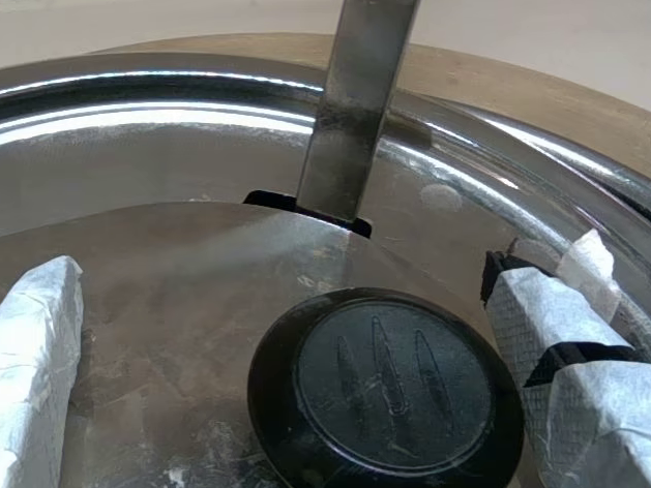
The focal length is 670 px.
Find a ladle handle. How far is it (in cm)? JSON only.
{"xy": [361, 75], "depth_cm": 13.5}
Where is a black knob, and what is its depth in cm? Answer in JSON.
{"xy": [386, 413], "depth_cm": 9.7}
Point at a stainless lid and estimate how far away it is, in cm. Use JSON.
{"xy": [148, 273], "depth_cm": 12.5}
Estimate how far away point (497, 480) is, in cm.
9.4
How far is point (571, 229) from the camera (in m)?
0.133
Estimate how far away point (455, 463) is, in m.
0.093
